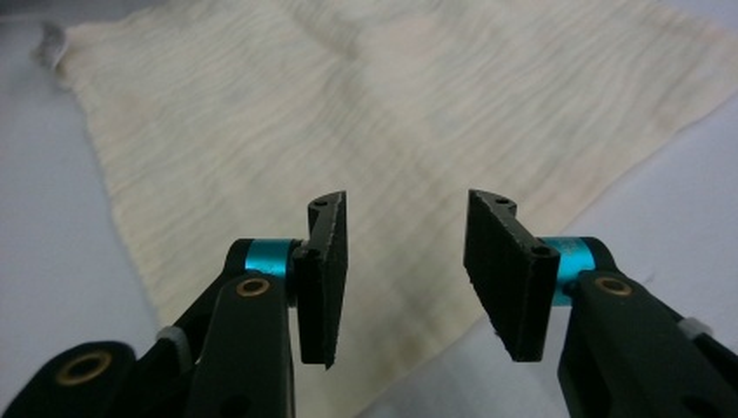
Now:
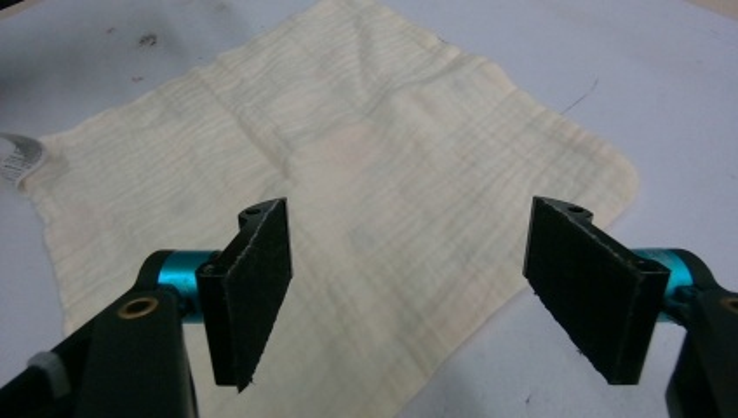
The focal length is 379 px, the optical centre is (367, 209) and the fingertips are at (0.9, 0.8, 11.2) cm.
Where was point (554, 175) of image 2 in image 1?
[653, 57]
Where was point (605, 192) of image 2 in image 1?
[718, 68]
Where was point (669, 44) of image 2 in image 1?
out of view
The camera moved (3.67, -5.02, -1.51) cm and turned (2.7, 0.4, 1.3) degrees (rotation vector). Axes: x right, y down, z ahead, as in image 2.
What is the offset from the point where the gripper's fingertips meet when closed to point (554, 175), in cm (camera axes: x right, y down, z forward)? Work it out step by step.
In image 1: (653, 57)
Lens distortion: small
Without the rotation = (653, 57) rotated by (-2.7, -0.4, -1.3) degrees = (641, 72)
Shift in y = 72 - 175 = -103 px
Pixels from centre = 72 - 209 = -137 px
Depth = (focal length * move down - pixels from centre * move ahead) / shift = (379 * (-5.02) - (-137) * (-1.51)) / (-103) = (-1902.58 - 206.87) / (-103) = -2109.45 / (-103) = 20.5 cm
Right of the camera = (x - centre x) * depth / focal length = (554 - 367) * 20.5 / 379 = 10.1 cm
Down from the camera = (y - centre y) * depth / focal length = (175 - 209) * 20.5 / 379 = -1.8 cm
From the fingertips = (right, down, depth) - fingertips = (10.1, -1.8, 20.5) - (0.9, 0.8, 11.2) = (9.2, -2.6, 9.3) cm
Would the fingertips close on that exact spot? no
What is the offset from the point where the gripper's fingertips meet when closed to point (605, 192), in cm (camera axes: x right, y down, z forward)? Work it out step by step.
In image 1: (718, 68)
Lens distortion: small
Without the rotation = (718, 68) rotated by (-2.7, -0.4, -1.3) degrees = (704, 81)
Shift in y = 81 - 192 = -111 px
Pixels from centre = 81 - 209 = -128 px
Depth = (focal length * move down - pixels from centre * move ahead) / shift = (379 * (-5.02) - (-128) * (-1.51)) / (-111) = (-1902.58 - 193.28) / (-111) = -2095.86 / (-111) = 18.9 cm
Right of the camera = (x - centre x) * depth / focal length = (605 - 367) * 18.9 / 379 = 11.9 cm
Down from the camera = (y - centre y) * depth / focal length = (192 - 209) * 18.9 / 379 = -0.8 cm
From the fingertips = (right, down, depth) - fingertips = (11.9, -0.8, 18.9) - (0.9, 0.8, 11.2) = (11.0, -1.6, 7.7) cm
Would the fingertips close on that exact spot? no
